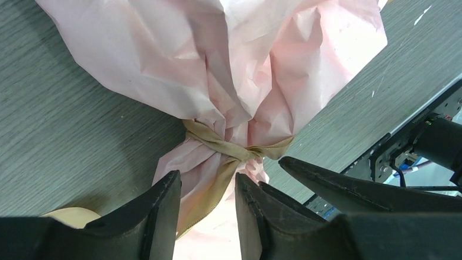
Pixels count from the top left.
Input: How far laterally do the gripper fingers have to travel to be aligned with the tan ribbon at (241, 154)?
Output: Right 0.8 in.
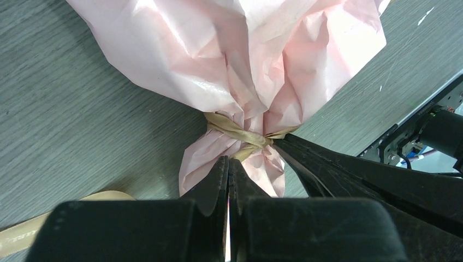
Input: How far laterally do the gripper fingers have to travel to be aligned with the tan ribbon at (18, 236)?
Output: Left 5.8 in.
